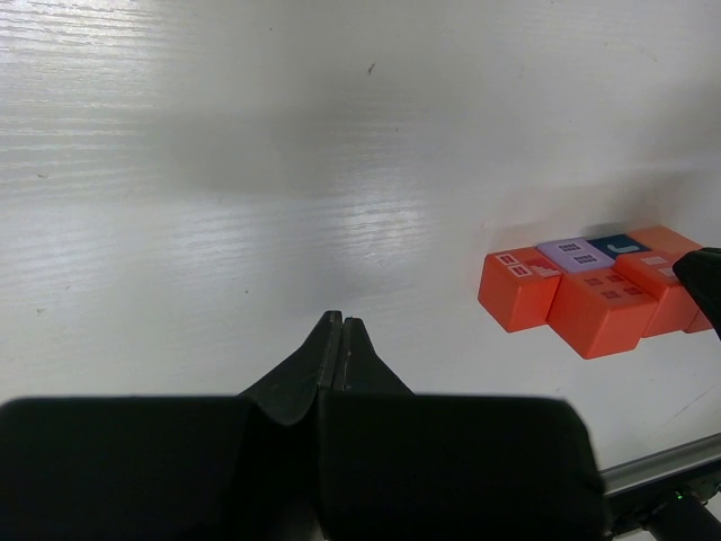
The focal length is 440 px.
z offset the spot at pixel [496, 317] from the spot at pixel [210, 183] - 62 millimeters
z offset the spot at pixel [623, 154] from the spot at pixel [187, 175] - 59 millimeters
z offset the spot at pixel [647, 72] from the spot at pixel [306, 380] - 109 millimeters
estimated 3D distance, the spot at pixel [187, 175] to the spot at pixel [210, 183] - 8 millimeters
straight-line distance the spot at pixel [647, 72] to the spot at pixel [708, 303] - 106 millimeters
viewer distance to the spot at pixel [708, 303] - 181 millimeters
